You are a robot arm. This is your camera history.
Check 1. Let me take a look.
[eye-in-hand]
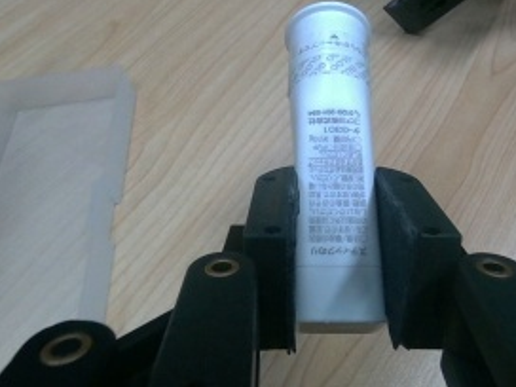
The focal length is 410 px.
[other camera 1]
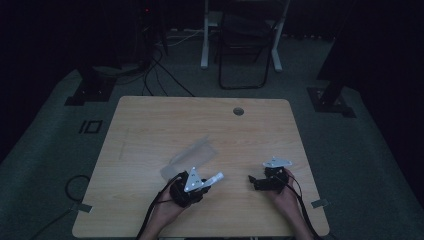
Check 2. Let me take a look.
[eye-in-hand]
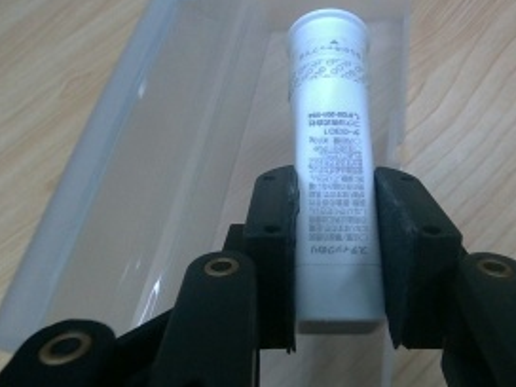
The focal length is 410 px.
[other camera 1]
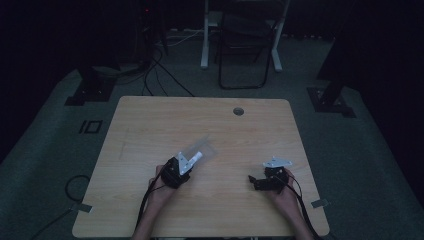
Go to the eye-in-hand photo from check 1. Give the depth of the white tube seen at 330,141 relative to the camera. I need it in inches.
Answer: 4.1
